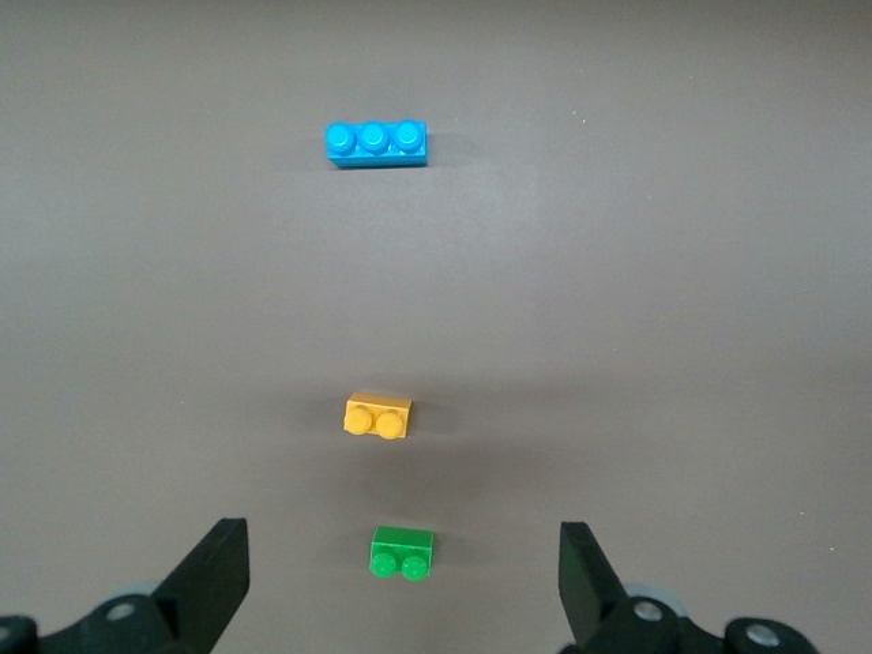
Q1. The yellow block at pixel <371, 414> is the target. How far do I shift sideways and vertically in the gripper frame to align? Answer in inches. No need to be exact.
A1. left: 2 / down: 2

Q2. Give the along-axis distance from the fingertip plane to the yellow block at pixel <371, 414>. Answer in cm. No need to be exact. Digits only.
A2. 36

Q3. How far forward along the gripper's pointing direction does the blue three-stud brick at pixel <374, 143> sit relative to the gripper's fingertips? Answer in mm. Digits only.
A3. 350

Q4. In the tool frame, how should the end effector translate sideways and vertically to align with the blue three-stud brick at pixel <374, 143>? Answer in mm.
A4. left: 52 / up: 210

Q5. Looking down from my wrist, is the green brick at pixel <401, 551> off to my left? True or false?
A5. True.

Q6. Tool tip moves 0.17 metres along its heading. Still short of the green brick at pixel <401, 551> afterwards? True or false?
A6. True.

